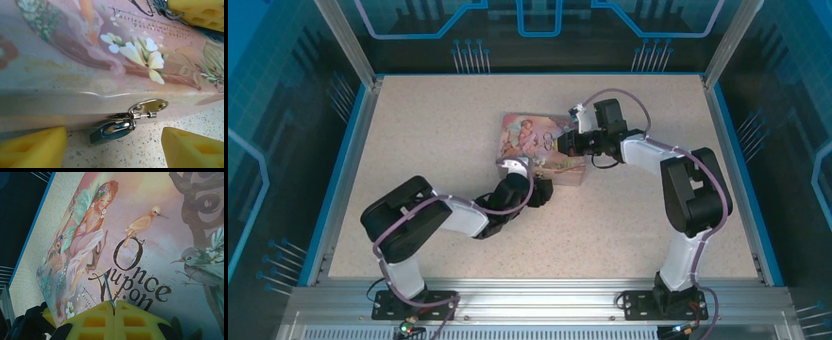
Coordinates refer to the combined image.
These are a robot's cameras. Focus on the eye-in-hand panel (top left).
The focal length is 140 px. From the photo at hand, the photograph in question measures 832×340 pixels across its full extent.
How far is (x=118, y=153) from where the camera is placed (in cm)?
12.5

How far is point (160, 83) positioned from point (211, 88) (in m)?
0.038

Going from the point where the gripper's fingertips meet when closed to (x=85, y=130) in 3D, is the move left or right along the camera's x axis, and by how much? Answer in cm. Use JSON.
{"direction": "left", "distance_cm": 2.5}

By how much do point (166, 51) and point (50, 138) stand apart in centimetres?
8.1

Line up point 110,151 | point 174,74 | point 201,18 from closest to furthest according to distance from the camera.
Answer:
point 174,74
point 201,18
point 110,151

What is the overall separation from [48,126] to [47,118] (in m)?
0.021

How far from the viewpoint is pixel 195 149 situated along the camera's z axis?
6.2 cm

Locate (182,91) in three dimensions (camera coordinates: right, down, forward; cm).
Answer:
(3.6, 0.4, 6.9)

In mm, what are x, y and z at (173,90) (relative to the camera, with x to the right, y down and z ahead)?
(30, 3, 67)

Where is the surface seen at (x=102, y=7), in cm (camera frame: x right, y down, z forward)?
(-0.5, -4.1, 7.3)

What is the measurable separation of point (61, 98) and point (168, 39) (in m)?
0.073

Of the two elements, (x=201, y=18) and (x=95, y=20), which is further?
(x=201, y=18)

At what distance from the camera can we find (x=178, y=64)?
0.078 meters

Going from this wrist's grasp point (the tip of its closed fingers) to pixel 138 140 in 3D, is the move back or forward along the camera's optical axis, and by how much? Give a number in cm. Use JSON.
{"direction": "forward", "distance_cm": 4.6}

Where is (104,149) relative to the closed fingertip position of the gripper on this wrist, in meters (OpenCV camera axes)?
(-0.008, 0.025, 0.029)

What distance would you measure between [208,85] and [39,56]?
0.089 meters

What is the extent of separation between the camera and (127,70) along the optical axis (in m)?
0.062

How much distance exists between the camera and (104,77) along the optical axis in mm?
55

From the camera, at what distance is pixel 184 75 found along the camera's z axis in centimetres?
7.5

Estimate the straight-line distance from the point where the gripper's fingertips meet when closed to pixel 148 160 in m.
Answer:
0.067

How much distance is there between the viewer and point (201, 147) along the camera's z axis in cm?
7.0

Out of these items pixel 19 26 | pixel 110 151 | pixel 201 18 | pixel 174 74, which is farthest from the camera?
pixel 110 151

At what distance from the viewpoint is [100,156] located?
0.386 feet

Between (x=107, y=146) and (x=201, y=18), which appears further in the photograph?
(x=107, y=146)

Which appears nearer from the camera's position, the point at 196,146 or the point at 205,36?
the point at 196,146

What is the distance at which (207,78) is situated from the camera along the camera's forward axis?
0.271 ft

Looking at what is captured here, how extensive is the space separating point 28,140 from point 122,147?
0.086m
